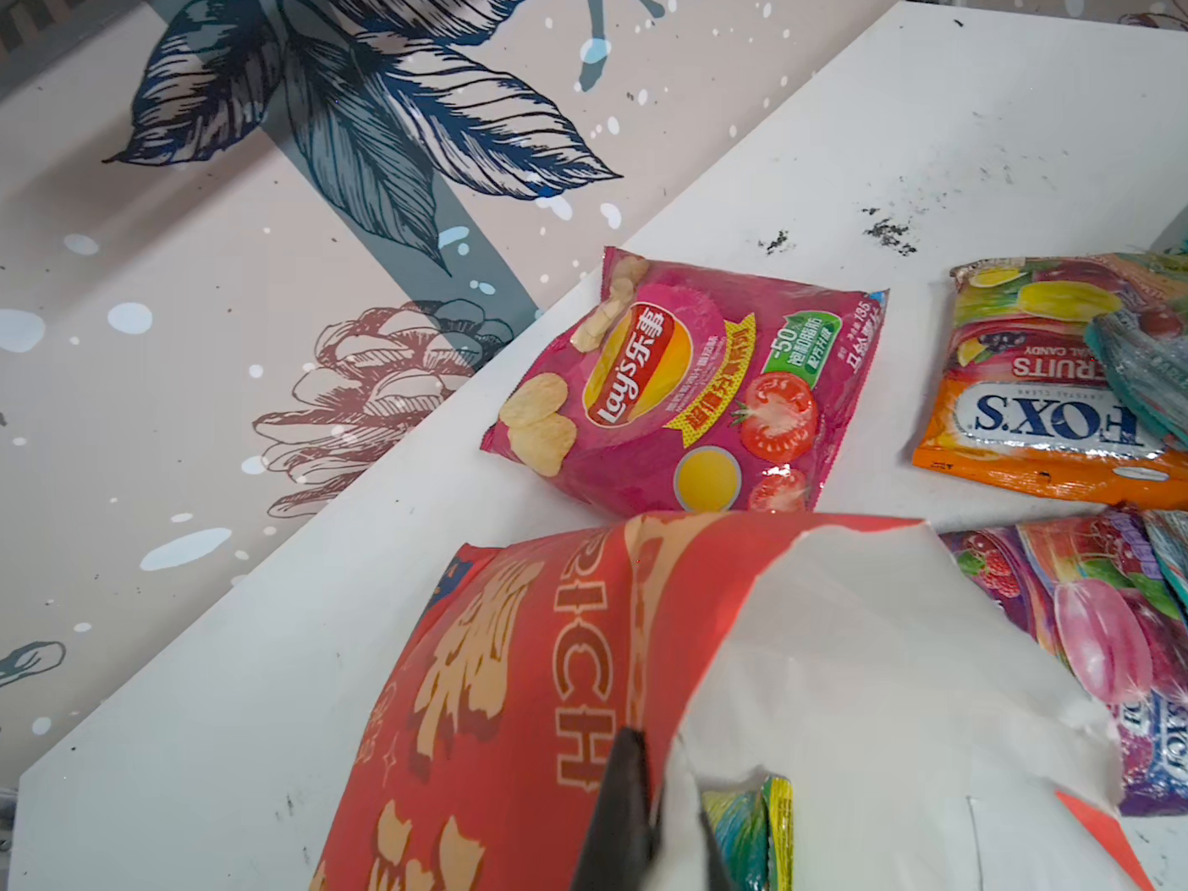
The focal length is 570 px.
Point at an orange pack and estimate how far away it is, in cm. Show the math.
Pixel: (1033, 430)
Endpoints: (1065, 498), (1077, 258)
Size in the image = √((1077 - 1065)² + (498 - 258)²) = 240 px
Actual size ≈ 14.2 cm
Distance = focal length · actual size / size in the image = 570 · 14.2 / 240 = 33.7 cm
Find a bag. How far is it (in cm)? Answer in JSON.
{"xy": [689, 402], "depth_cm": 36.0}
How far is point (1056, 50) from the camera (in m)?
0.504
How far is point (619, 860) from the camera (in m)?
0.067
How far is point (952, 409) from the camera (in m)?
0.340
